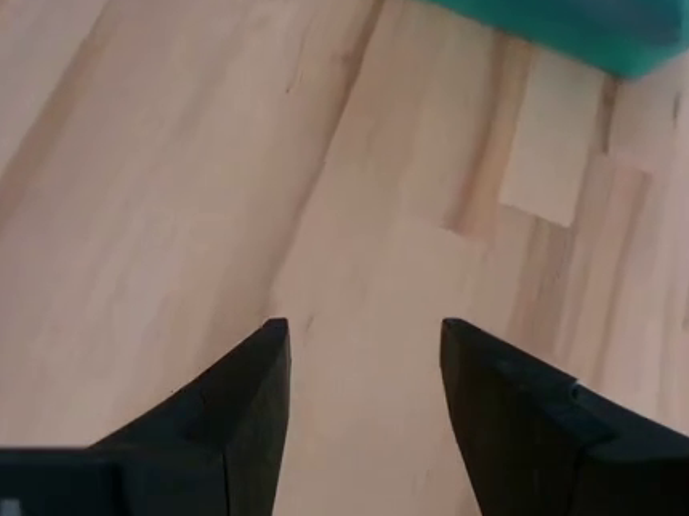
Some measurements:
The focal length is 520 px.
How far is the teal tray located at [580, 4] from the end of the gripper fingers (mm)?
The teal tray located at [580, 4] is 251 mm away.
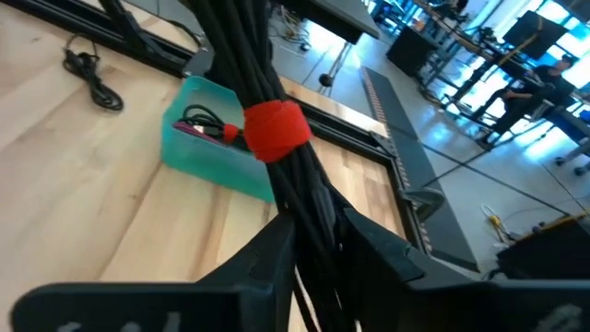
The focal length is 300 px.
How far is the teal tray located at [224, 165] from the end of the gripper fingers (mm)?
The teal tray located at [224, 165] is 273 mm away.
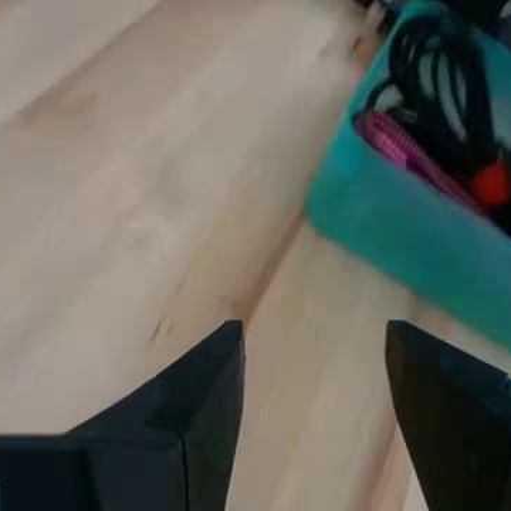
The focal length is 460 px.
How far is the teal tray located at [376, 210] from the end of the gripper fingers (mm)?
The teal tray located at [376, 210] is 107 mm away.
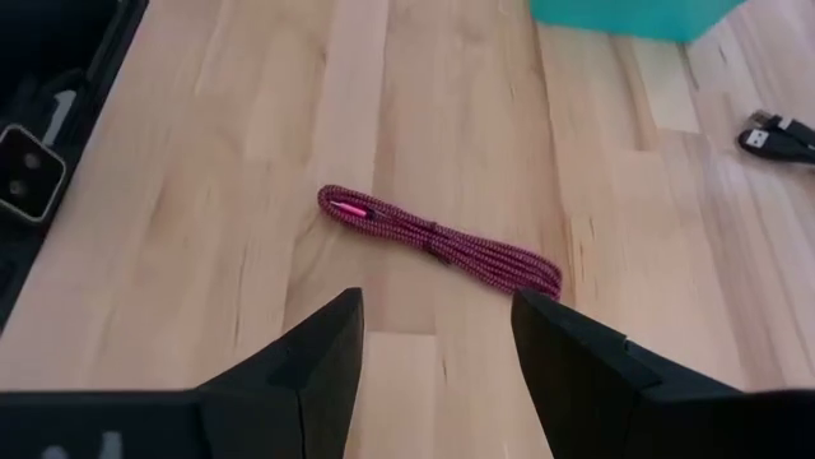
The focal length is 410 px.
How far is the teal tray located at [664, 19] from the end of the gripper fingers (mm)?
The teal tray located at [664, 19] is 404 mm away.
